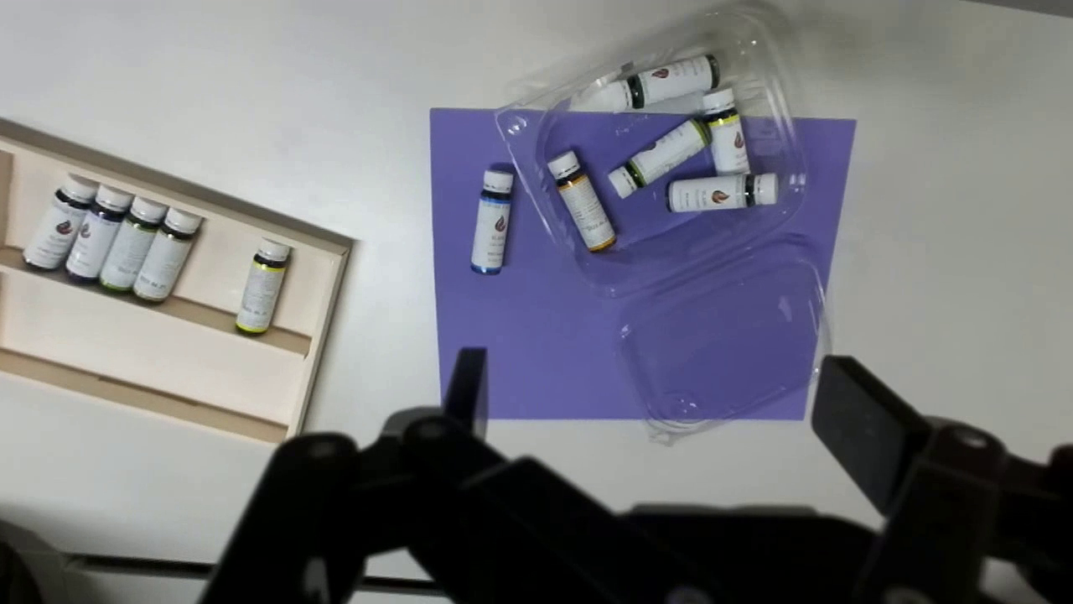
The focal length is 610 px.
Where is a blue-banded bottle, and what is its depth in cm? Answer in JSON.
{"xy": [490, 221], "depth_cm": 46.4}
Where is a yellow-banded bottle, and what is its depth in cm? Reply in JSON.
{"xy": [261, 288], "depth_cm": 47.1}
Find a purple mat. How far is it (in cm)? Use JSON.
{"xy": [537, 361], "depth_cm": 52.6}
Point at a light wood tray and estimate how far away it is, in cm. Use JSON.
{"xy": [168, 361], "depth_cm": 50.9}
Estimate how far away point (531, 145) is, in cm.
46.6
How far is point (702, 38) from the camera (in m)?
0.451
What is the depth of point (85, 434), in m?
0.528
